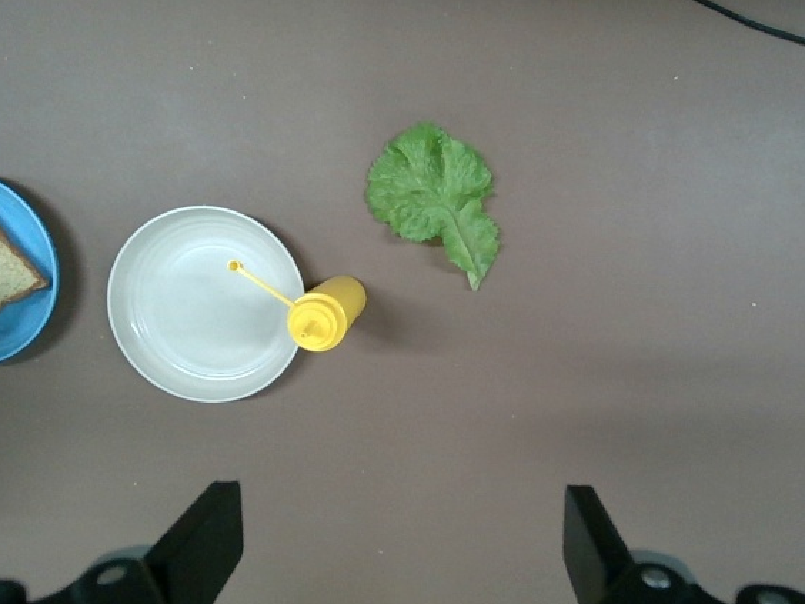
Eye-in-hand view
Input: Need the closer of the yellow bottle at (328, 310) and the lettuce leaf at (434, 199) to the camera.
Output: The nearer one is the yellow bottle.
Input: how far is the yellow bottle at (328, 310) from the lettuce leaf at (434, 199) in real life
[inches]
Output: Looks like 7.2 inches.
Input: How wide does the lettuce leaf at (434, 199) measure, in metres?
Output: 0.146 metres, roughly.
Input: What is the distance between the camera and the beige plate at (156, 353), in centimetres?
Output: 56.8 centimetres from the camera.
